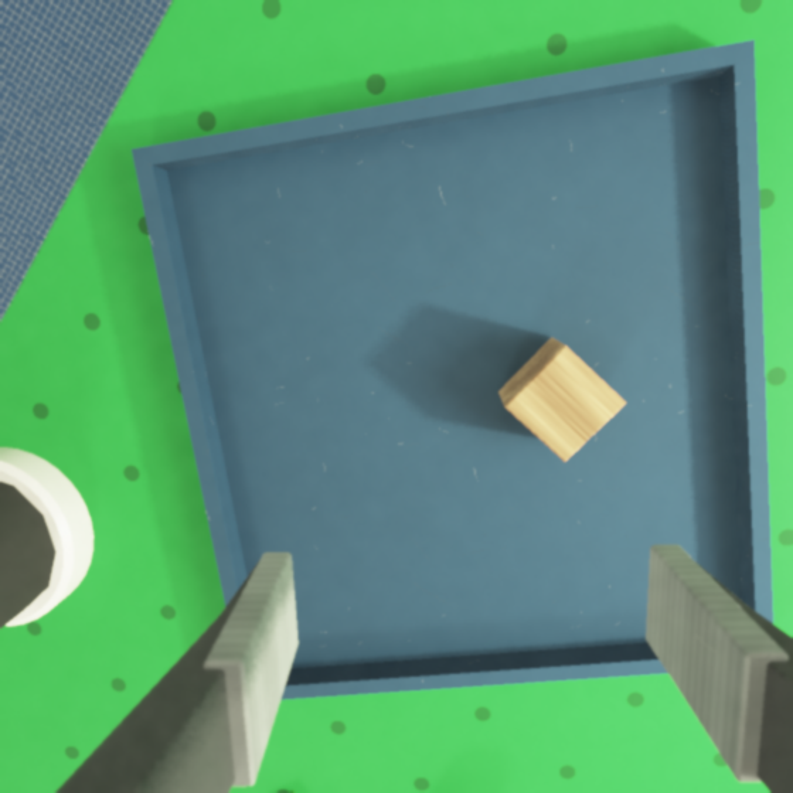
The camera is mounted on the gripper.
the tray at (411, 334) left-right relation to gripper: Left
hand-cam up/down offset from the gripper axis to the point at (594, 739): Down 16.8 centimetres
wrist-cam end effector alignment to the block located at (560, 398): Right 4.7 centimetres, up 1.8 centimetres
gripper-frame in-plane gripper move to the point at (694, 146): Right 10.5 centimetres, up 11.9 centimetres
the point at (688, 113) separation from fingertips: 22.8 centimetres
